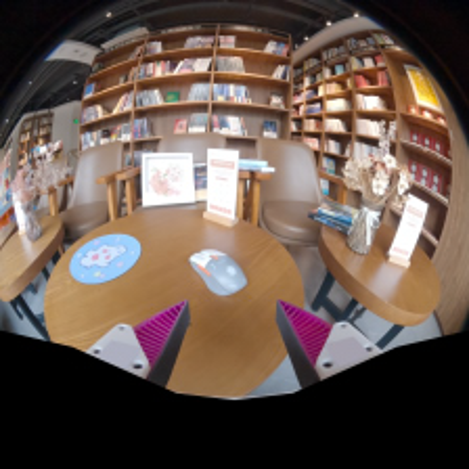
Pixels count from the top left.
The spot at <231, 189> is 0.11 m above the table.
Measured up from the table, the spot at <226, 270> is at 0.04 m.
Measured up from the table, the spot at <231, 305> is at 0.00 m.
